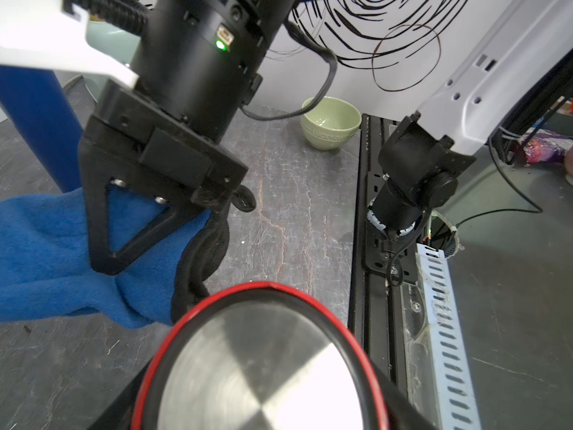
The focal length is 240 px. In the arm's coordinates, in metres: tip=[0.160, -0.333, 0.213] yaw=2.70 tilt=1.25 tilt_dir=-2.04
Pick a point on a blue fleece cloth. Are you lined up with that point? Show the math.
Blue fleece cloth: at (2, 266)
Where the gripper would land if it went straight down: (245, 424)
Error right in the image ≈ -0.123 m
Error up in the image ≈ 0.035 m
Image right, in the arm's axes = (cos(yaw), sin(yaw)) = (cos(2.70), sin(2.70)) = (-0.904, 0.427)
Image up, in the arm's axes = (-sin(yaw), cos(yaw)) = (-0.427, -0.904)
Move = error right × image right + error up × image up = -0.123 × (-0.904, 0.427) + 0.035 × (-0.427, -0.904) = (0.096, -0.084) m
Goal = tip + move = (0.160, -0.333) + (0.096, -0.084) = (0.256, -0.417) m
Length of the move = √(0.096² + (-0.084)²) = 0.128 m
Lined up (within 0.02 m)? 0.128 ≥ 0.02, so no
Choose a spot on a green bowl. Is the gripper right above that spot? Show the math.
Green bowl: at (328, 135)
Where the gripper would land if it went straight down: (245, 424)
Error right in the image ≈ 0.138 m
Error up in the image ≈ 0.379 m
Image right, in the arm's axes = (cos(yaw), sin(yaw)) = (cos(2.70), sin(2.70)) = (-0.904, 0.427)
Image up, in the arm's axes = (-sin(yaw), cos(yaw)) = (-0.427, -0.904)
Move = error right × image right + error up × image up = 0.138 × (-0.904, 0.427) + 0.379 × (-0.427, -0.904) = (-0.287, -0.284) m
Goal = tip + move = (0.160, -0.333) + (-0.287, -0.284) = (-0.127, -0.617) m
Length of the move = √((-0.287)² + (-0.284)²) = 0.404 m
Lined up (within 0.02 m)? 0.404 ≥ 0.02, so no
